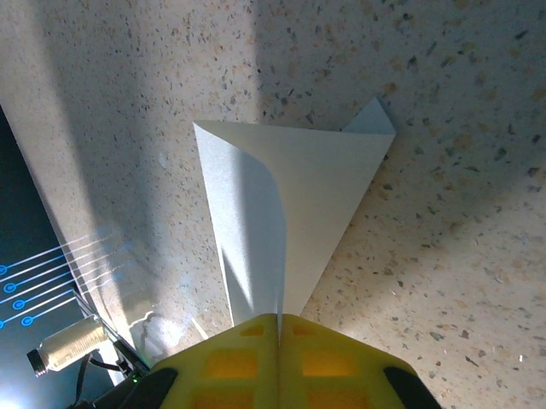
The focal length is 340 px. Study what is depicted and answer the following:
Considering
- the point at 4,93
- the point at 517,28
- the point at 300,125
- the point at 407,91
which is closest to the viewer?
the point at 517,28

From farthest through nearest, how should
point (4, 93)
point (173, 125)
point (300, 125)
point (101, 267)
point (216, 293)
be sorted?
point (4, 93), point (101, 267), point (216, 293), point (173, 125), point (300, 125)

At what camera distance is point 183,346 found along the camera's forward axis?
305mm

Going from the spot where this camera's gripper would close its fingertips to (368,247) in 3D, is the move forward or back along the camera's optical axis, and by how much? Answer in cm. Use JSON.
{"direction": "forward", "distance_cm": 2.7}

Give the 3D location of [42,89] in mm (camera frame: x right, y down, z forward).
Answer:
(-230, -117, 327)

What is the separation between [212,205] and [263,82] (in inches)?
2.93

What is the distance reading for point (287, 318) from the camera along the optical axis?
86mm

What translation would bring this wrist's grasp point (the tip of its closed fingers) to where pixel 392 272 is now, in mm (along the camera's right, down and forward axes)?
(40, -12, 23)

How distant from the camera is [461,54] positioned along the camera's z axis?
0.261 ft

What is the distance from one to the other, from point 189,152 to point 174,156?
0.058 feet

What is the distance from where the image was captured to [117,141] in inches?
9.52

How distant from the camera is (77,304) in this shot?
66.9 centimetres

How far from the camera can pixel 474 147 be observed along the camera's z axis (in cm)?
8.5

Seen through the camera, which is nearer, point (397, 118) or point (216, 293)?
point (397, 118)

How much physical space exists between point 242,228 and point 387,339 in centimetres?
8.1

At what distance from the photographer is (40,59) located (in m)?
0.295

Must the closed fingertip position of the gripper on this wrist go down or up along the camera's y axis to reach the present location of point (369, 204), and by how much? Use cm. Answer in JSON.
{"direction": "up", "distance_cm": 3.6}

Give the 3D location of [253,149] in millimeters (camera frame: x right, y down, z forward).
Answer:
(-8, -24, 135)

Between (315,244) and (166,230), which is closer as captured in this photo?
(315,244)

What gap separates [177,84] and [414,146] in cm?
12.0

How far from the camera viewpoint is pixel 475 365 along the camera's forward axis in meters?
0.107

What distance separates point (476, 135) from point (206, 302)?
0.657ft

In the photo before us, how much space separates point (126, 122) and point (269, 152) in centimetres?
13.6

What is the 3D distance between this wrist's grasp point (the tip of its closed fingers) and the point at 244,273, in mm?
89

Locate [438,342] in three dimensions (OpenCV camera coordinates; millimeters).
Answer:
(56, 46, 114)

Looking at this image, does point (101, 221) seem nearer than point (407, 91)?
No

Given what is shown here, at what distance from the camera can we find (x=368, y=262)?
122mm
